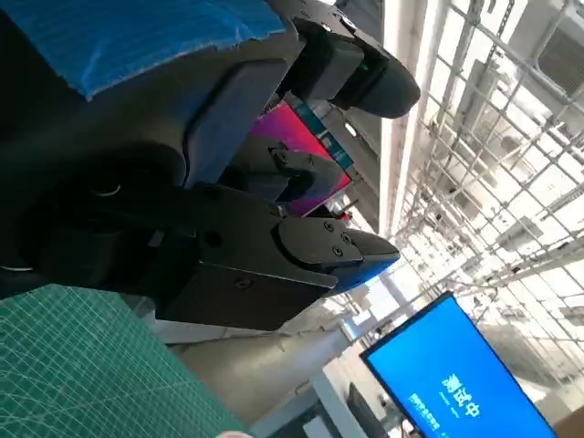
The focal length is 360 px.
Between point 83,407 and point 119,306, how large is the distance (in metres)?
0.147

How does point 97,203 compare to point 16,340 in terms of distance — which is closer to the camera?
point 97,203

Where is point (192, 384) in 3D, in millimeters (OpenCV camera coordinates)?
(-127, 212, 462)

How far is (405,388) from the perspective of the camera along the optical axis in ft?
3.666

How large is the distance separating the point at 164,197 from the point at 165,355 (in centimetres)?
43.8

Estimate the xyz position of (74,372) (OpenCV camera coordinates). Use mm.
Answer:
(-183, 128, 300)

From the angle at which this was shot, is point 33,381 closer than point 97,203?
No

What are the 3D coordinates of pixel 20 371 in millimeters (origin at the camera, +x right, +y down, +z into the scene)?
(-195, 109, 256)

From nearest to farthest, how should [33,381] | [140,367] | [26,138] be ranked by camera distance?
[26,138]
[33,381]
[140,367]

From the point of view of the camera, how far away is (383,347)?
112.4 centimetres

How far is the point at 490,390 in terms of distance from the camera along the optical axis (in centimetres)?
111.7

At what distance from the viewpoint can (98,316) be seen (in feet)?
1.223

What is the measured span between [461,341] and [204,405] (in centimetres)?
94.8

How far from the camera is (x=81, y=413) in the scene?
281mm

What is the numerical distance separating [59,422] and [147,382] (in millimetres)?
123

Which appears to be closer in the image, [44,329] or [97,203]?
[97,203]

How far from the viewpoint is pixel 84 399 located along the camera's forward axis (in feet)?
0.956

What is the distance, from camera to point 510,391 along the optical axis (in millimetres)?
1117

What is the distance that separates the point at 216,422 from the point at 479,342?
0.977 meters

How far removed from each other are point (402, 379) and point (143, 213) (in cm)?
122.8

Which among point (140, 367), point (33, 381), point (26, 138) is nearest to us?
point (26, 138)

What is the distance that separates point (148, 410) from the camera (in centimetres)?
35.3

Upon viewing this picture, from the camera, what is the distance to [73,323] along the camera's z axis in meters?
0.333
